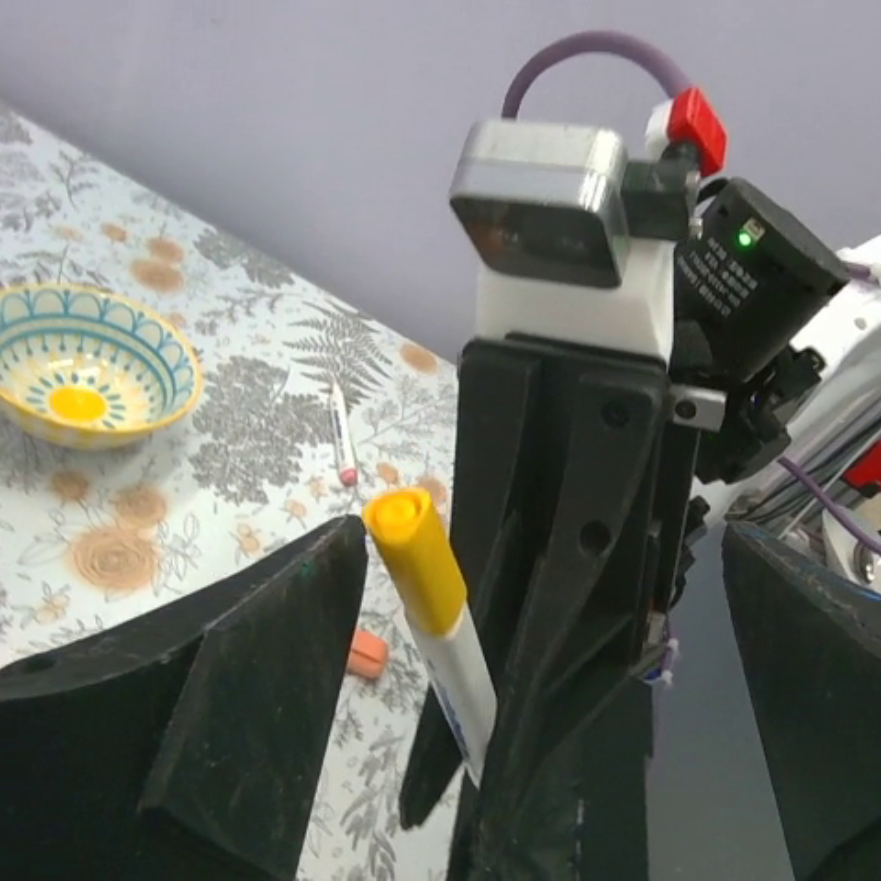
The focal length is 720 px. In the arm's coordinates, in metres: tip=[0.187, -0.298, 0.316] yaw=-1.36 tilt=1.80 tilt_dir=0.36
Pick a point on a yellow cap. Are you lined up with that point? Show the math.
Yellow cap: pixel (402, 522)
Where the gripper would land, going straight down: below the image
Offset right in the image: about -0.031 m
Offset up in the image: about -0.023 m, ignoring height (the point only appears above the landing spot because of the viewpoint)
Image right, in the arm's axes = (cos(yaw), sin(yaw)) = (cos(-1.36), sin(-1.36)) = (0.209, -0.978)
Image up, in the arm's axes = (-sin(yaw), cos(yaw)) = (0.978, 0.209)
Move = offset right * image right + offset up * image up = -0.031 * (0.209, -0.978) + (-0.023) * (0.978, 0.209) = (-0.029, 0.026) m
Target = tip + move = (0.187, -0.298) + (-0.029, 0.026) = (0.158, -0.272) m
Length of the move = sqrt((-0.029)^2 + 0.026^2) = 0.039 m
Lined up (within 0.02 m)? 0.039 >= 0.02, so no
